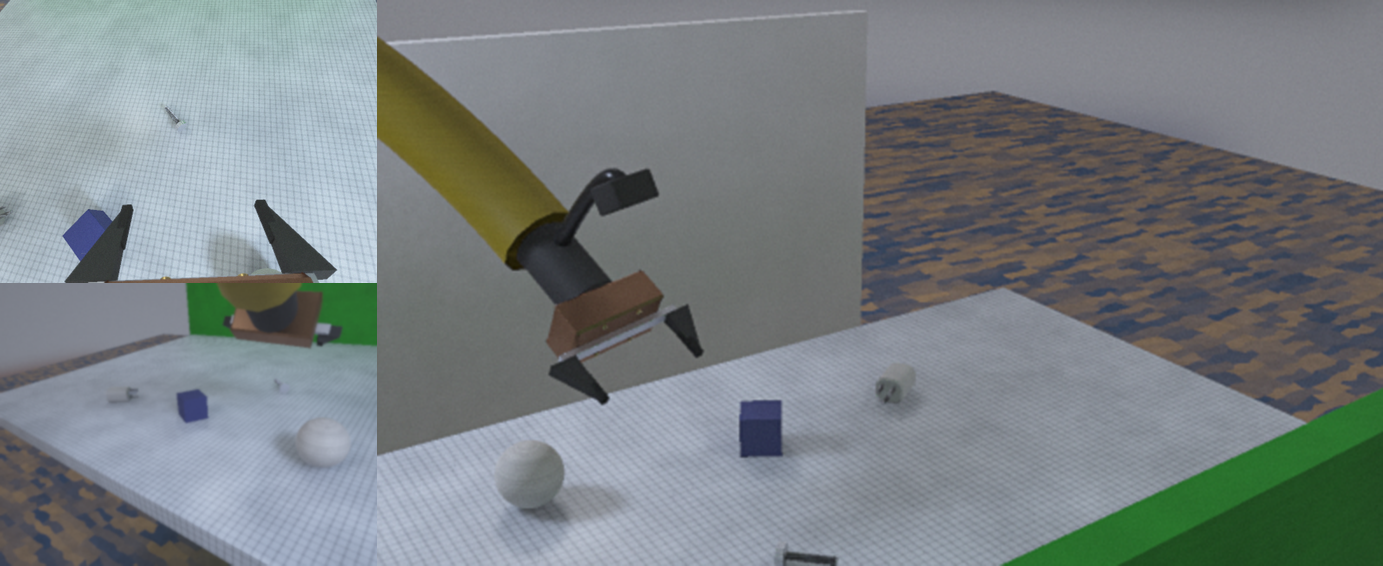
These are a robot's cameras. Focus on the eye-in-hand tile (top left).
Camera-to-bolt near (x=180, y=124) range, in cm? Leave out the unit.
28.2

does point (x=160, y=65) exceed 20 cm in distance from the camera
Yes.

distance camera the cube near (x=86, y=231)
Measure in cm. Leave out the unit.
20.9

